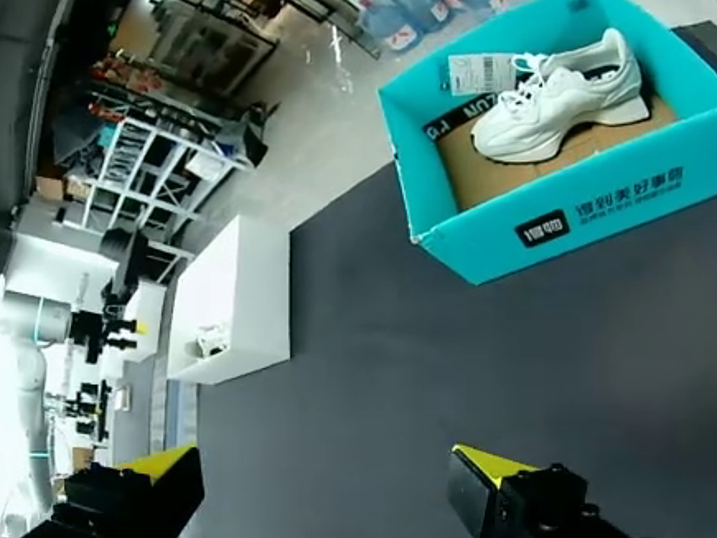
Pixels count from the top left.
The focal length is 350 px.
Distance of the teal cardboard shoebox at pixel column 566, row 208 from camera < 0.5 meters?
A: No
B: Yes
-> B
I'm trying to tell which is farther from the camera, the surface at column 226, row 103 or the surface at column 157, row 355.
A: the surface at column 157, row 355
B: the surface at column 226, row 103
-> B
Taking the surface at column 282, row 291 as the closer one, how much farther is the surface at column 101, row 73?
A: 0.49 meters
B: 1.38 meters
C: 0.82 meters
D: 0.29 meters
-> B
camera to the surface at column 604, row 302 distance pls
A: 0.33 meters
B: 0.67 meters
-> A
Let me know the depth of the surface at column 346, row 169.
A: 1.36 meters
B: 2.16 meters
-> B
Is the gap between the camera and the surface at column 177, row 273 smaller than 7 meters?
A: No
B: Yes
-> B
